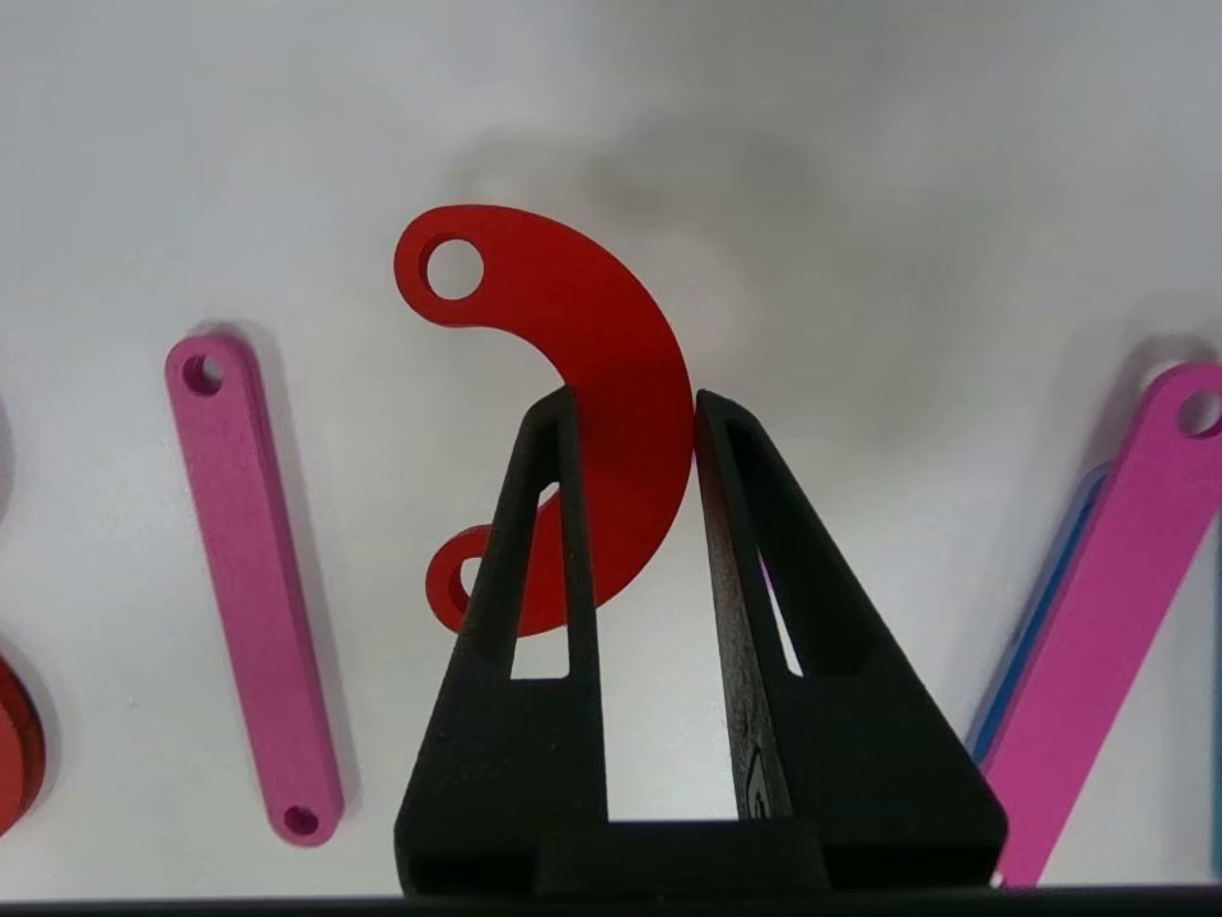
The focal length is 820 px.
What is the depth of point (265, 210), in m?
0.172
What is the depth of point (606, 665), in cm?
19.0
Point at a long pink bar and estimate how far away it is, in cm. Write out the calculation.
Location: (211, 371)
Endpoints: (217, 599), (299, 581)
Size in the image = √((299 − 217)² + (599 − 581)²) = 84 px
Real size ≈ 2.0 cm
Depth = focal length × real size ÷ size in the image = 820 × 2.0 ÷ 84 = 19.5 cm
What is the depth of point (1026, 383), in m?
0.163
